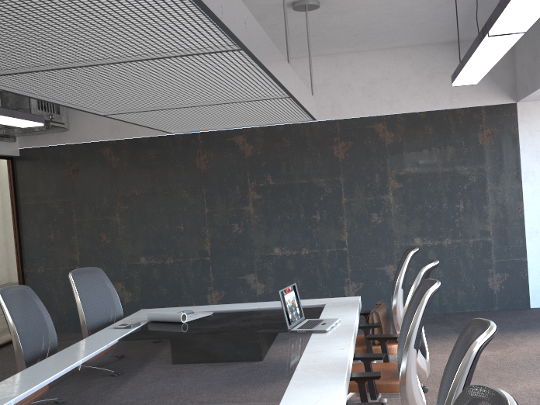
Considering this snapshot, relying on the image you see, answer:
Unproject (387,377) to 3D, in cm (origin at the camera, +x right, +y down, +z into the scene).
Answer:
(74, 109, 426)

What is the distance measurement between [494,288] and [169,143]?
14.9 ft

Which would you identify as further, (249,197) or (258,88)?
(249,197)

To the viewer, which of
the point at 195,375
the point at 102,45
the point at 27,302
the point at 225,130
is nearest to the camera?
the point at 102,45

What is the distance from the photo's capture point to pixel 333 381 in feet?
10.6

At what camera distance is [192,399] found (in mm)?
3131

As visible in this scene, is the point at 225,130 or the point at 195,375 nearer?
the point at 195,375

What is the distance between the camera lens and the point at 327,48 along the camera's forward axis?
27.2ft

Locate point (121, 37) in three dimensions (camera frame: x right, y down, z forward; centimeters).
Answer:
(-58, -65, 275)

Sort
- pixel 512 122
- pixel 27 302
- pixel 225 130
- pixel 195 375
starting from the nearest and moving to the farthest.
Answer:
1. pixel 195 375
2. pixel 27 302
3. pixel 512 122
4. pixel 225 130

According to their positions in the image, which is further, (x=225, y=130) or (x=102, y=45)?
(x=225, y=130)

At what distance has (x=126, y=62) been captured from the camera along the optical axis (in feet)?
10.3

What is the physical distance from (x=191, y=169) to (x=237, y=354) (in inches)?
209

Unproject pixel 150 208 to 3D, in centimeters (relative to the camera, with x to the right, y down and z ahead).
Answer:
(-158, 8, 913)

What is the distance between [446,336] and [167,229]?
3.88 metres

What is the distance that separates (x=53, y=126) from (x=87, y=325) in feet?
12.0

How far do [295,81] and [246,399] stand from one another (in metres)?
2.43

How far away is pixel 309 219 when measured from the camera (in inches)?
346

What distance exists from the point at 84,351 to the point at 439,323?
15.5 ft

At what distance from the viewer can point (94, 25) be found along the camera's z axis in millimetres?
2539

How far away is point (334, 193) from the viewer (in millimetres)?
8742

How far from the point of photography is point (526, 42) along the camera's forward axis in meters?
7.62

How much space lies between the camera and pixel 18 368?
4.54 m
